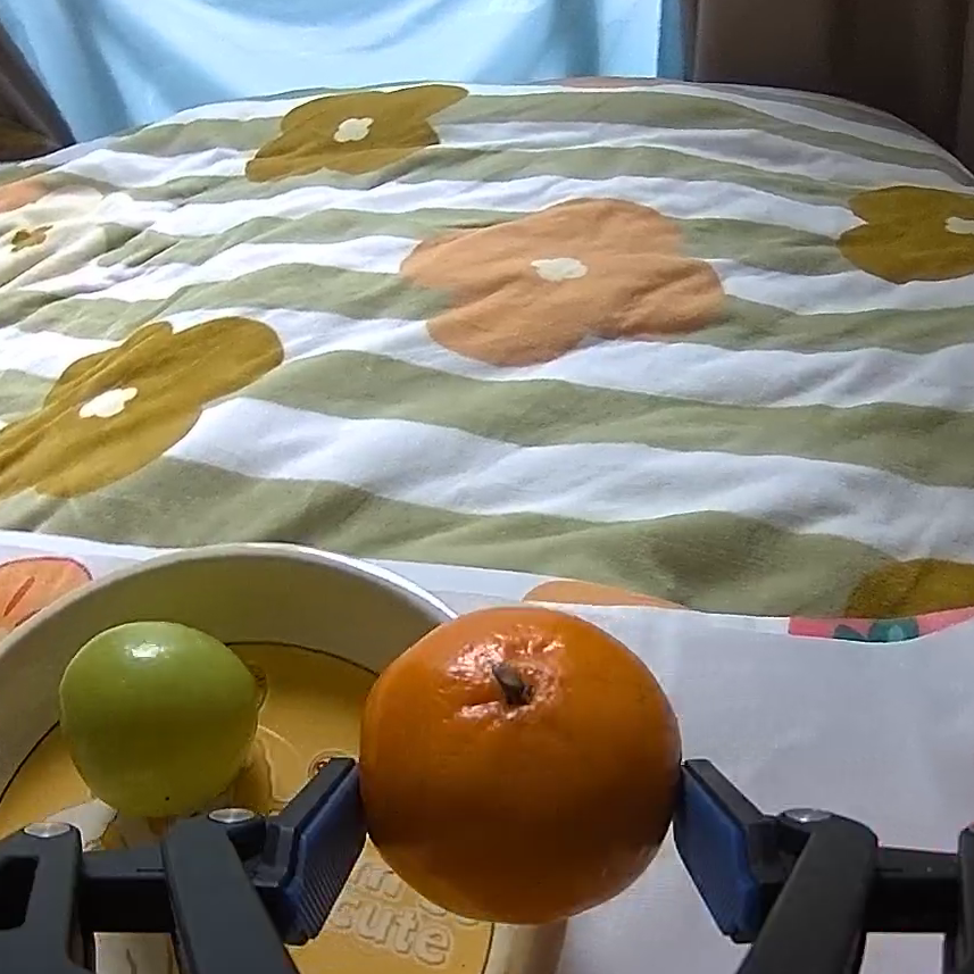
**Suppose the green apple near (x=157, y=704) gets nudged to the left in the picture; would it end up more centred?**
No.

**To stretch a string straight from the camera to one object, which needs the shorter string, the green apple or the orange near (x=516, y=740)?**
The orange.

**Which way would you flick the green apple, left or right from the camera's view, to shrink its gap to the orange near (x=516, y=740)?**
Right.

**Suppose you list the objects from nearest to farthest relative to the camera. Is the green apple listed earlier than the orange near (x=516, y=740)?**
No.

